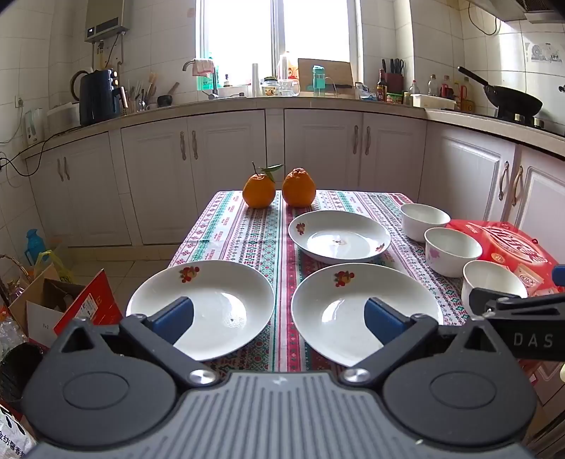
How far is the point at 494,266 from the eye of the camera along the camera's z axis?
0.299 metres

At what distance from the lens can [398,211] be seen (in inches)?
24.01

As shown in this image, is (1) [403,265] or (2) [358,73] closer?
(1) [403,265]

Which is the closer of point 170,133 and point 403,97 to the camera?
point 170,133

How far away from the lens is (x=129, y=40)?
1.181m

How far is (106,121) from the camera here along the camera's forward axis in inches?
40.34

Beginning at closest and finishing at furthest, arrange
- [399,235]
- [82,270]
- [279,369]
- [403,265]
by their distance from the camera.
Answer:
[279,369] → [403,265] → [399,235] → [82,270]

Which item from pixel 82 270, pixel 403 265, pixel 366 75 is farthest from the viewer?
pixel 366 75

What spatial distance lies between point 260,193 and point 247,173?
2.237ft

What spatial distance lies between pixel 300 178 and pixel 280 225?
0.127 meters

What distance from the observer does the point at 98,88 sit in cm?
96.8

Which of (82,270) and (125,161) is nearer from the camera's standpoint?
(125,161)

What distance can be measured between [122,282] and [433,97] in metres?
1.949

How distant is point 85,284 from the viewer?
1.185 meters

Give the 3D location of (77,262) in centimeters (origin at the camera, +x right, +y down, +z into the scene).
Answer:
(-136.8, 16.7, 138.1)

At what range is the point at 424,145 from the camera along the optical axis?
3.906ft

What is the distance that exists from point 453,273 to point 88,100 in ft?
5.338

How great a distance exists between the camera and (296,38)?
4.557ft

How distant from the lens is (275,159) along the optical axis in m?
1.212

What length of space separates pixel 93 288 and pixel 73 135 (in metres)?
0.966

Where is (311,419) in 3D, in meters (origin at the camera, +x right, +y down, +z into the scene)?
(0.006, 0.038, 0.045)

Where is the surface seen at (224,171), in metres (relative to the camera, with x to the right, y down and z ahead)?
(-0.271, -0.317, 1.225)

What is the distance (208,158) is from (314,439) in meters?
1.269
